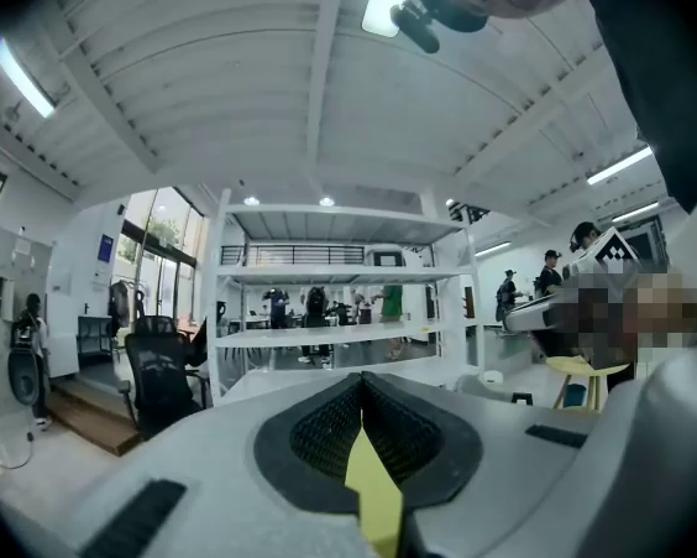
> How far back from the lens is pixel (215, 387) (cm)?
86.2 cm
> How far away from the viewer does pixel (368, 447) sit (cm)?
43.3 cm
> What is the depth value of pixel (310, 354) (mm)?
3233 mm
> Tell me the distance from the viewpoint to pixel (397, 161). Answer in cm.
199.5 cm
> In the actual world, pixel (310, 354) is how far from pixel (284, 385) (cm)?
216.3 cm
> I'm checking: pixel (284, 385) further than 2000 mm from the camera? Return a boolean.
false
